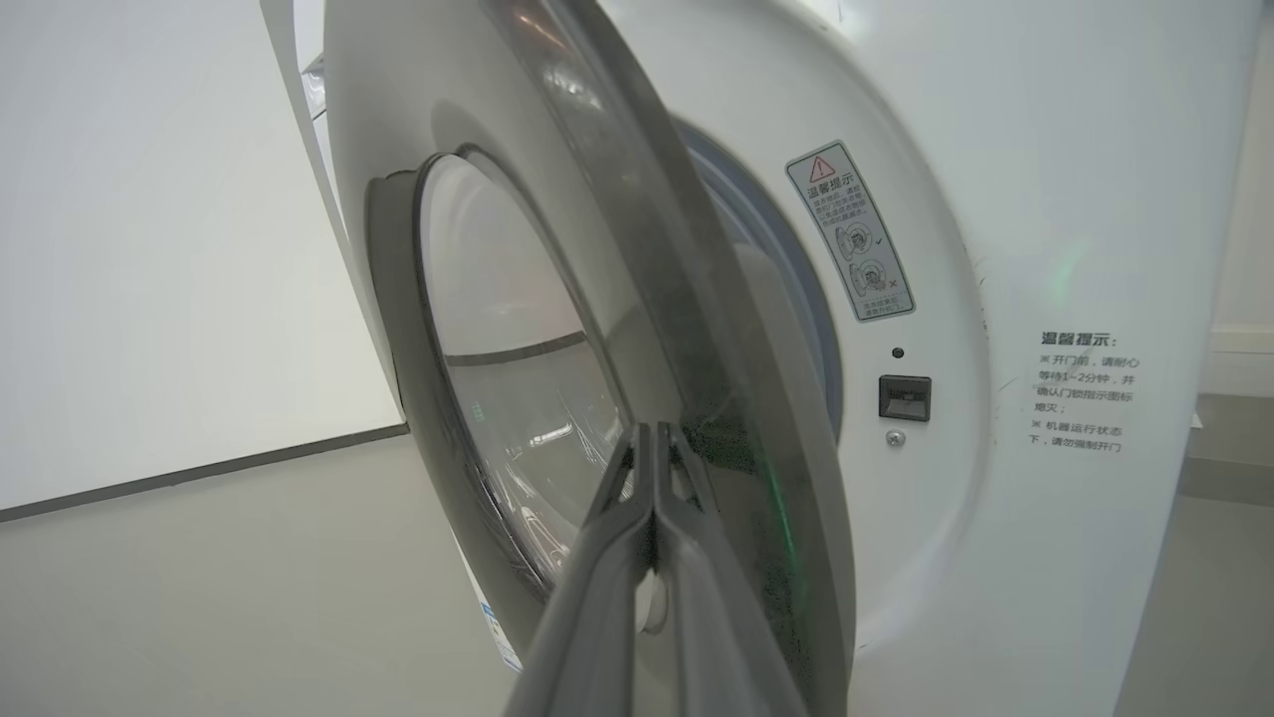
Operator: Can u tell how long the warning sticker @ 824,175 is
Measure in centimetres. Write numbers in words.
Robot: Nine centimetres
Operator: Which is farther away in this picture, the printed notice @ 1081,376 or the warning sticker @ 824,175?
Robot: The warning sticker
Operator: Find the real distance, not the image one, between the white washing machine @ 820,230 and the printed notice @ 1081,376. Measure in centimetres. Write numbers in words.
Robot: Thirteen centimetres
